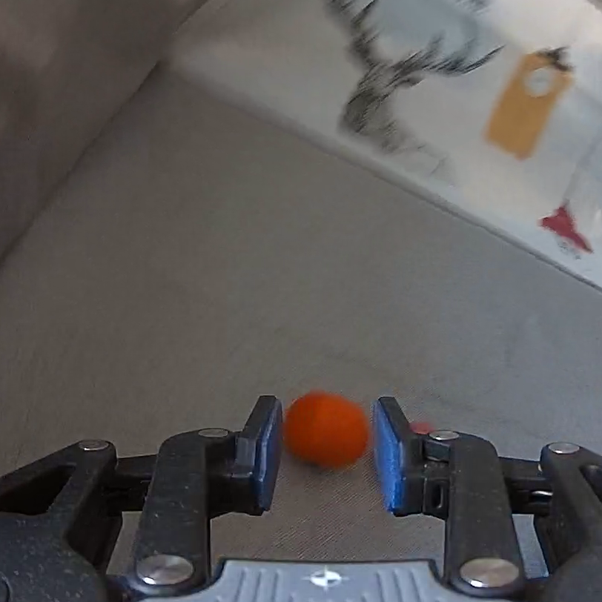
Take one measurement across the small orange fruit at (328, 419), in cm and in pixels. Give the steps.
Actual size ≈ 3.4 cm
Edges: (322, 468), (332, 393)
Apparent size = √((332 - 322)² + (468 - 393)²) = 76 px
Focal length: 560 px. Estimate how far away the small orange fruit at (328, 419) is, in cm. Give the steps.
Depth = focal length × actual size / apparent size = 560 × 3.4 / 76 = 25.1 cm
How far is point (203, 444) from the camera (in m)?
0.098
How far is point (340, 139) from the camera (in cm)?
45.8
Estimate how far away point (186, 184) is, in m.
0.318
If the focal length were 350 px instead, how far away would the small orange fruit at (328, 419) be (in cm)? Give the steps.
Depth = focal length × actual size / apparent size = 350 × 3.4 / 76 = 15.7 cm
